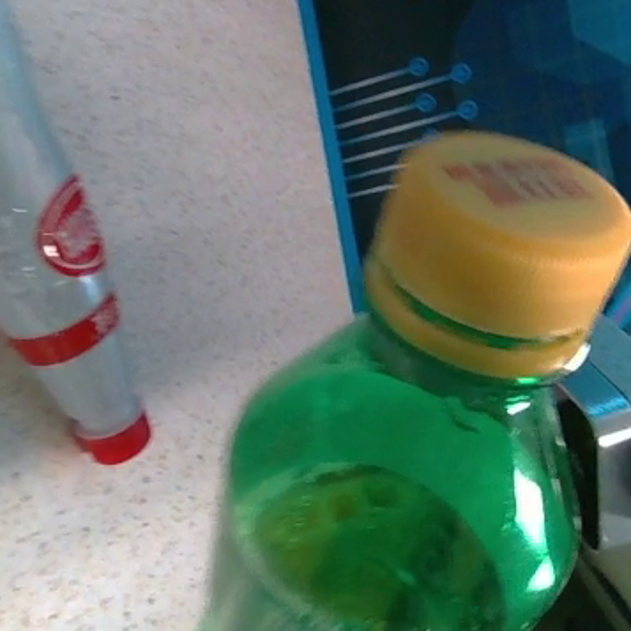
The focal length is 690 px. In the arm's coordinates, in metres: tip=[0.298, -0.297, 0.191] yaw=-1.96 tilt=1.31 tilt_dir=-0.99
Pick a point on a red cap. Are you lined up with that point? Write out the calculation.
Red cap: pixel (110, 449)
Spot straight below the gripper: (254, 548)
Gap right in the picture ≈ 0.143 m (as if seen from straight overhead; perspective puts the point's pixel left of the landing spot)
Gap up in the picture ≈ 0.060 m
Picture right, in the arm's axes = (cos(yaw), sin(yaw)) = (cos(-1.96), sin(-1.96)) = (-0.379, -0.925)
Picture up, in the arm's axes = (-sin(yaw), cos(yaw)) = (0.925, -0.379)
Move = gap right × picture right + gap up × picture up = 0.143 × (-0.379, -0.925) + 0.060 × (0.925, -0.379) = (0.001, -0.155) m
New position = tip + move = (0.298, -0.297) + (0.001, -0.155) = (0.299, -0.452) m
Distance to move = √(0.001² + (-0.155)²) = 0.155 m
Lined up (within 0.02 m)? 0.155 ≥ 0.02, so no
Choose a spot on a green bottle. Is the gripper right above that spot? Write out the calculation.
Green bottle: pixel (396, 525)
Spot straight below the gripper: (254, 548)
Gap right in the picture ≈ 0.010 m
Gap up in the picture ≈ 0.004 m
Picture right, in the arm's axes = (cos(yaw), sin(yaw)) = (cos(-1.96), sin(-1.96)) = (-0.379, -0.925)
Picture up, in the arm's axes = (-sin(yaw), cos(yaw)) = (0.925, -0.379)
Move = gap right × picture right + gap up × picture up = 0.010 × (-0.379, -0.925) + 0.004 × (0.925, -0.379) = (0.000, -0.011) m
New position = tip + move = (0.298, -0.297) + (0.000, -0.011) = (0.298, -0.308) m
Distance to move = √(0.000² + (-0.011)²) = 0.011 m
Lined up (within 0.02 m)? 0.011 < 0.02, so yes
